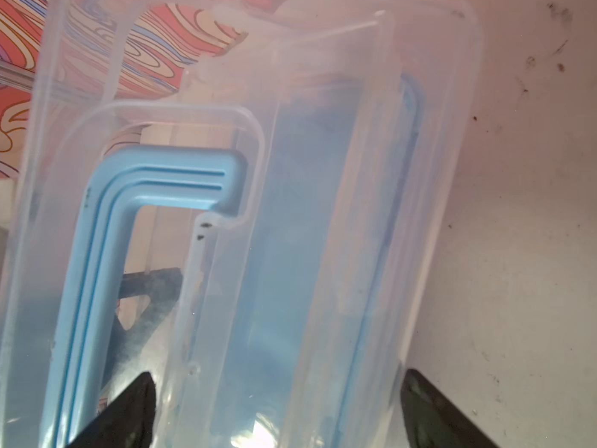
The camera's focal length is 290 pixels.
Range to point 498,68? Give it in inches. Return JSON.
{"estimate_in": 7.5}
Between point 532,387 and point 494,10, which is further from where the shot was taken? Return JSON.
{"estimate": "point 494,10"}
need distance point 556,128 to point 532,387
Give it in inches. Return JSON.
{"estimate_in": 5.0}
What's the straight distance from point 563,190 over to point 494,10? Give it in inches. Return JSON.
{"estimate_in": 4.6}
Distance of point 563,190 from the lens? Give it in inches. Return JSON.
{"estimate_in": 6.4}
